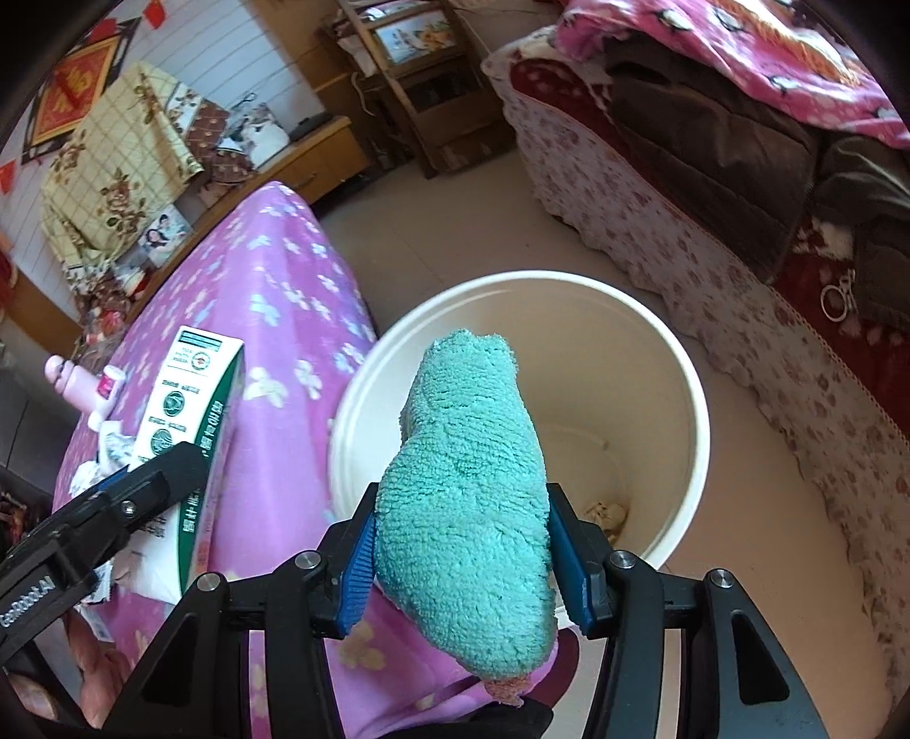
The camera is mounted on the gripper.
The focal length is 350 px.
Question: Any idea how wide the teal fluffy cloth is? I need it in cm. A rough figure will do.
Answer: 5cm

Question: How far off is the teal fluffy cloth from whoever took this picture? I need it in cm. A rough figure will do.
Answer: 9cm

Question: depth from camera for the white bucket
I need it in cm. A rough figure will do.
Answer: 18cm

